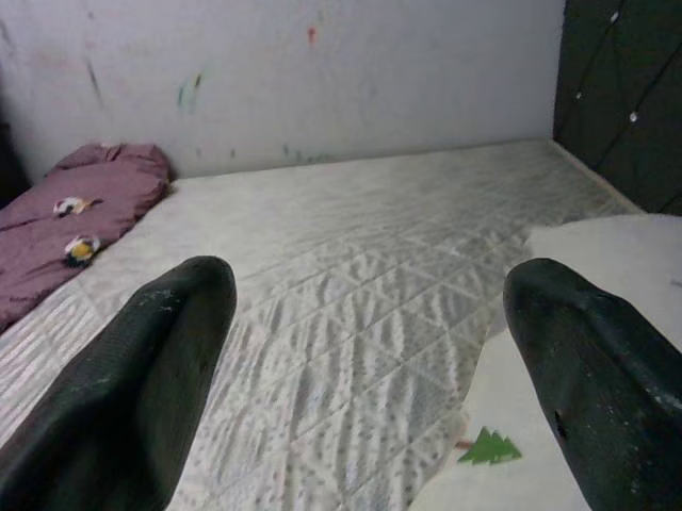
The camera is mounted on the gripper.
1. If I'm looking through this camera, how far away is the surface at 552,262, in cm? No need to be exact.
About 9 cm.
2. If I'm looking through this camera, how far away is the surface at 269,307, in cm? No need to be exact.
About 78 cm.
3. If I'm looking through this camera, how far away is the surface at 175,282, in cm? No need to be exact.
About 8 cm.
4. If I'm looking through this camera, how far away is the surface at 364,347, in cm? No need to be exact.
About 66 cm.
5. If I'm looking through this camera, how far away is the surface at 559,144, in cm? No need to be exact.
About 126 cm.
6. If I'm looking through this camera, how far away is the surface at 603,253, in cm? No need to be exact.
About 51 cm.
